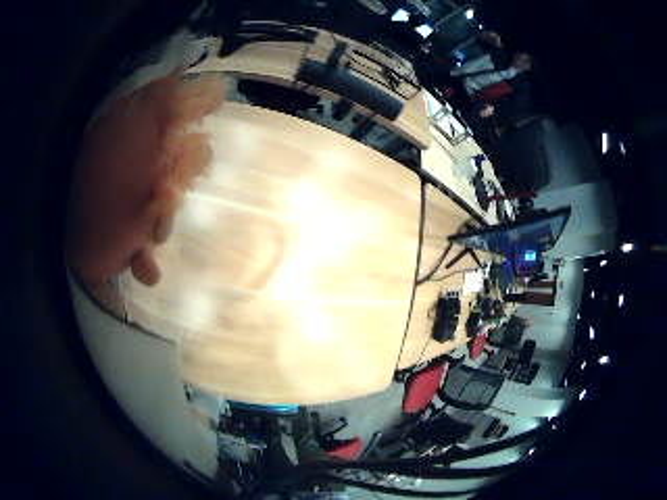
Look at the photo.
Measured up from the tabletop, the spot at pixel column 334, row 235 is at 0cm.
